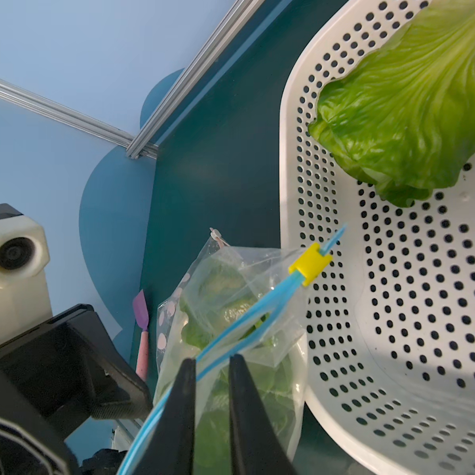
To point right at the cabbage at pixel 405,117, I need to shift 5.2 inches to the right and 2.6 inches up.
To reach the basket at pixel 444,323, the hand has to go right.
